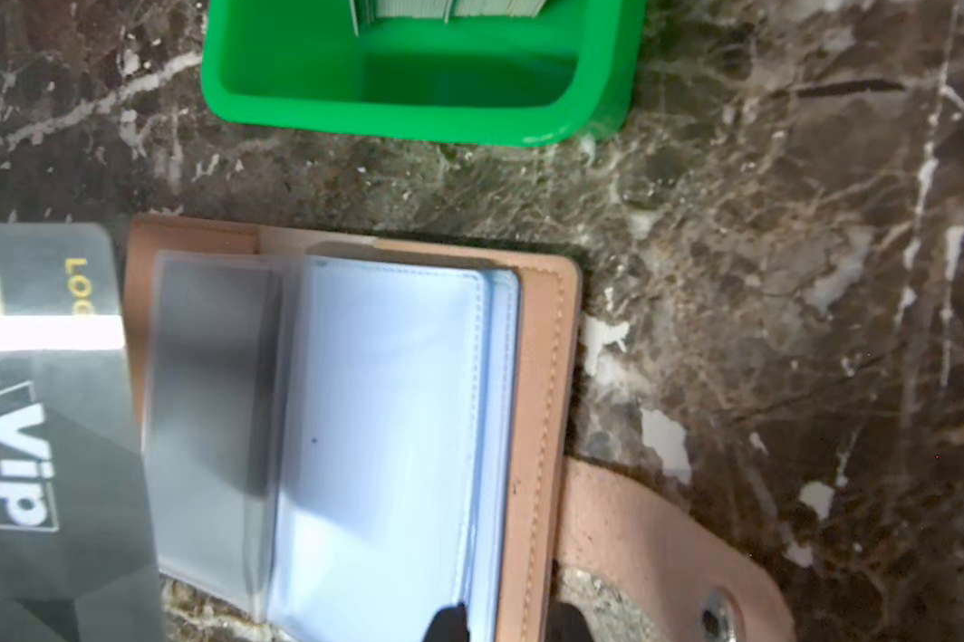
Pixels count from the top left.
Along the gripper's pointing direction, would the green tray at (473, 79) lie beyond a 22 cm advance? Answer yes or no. No.
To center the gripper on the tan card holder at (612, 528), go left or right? From what I can see, right.
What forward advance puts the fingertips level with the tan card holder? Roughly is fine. Roughly 3 cm ahead of the tips.
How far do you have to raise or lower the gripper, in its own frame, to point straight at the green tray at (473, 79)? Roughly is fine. The gripper should go 6 cm up.
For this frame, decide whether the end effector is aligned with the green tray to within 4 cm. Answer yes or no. No.
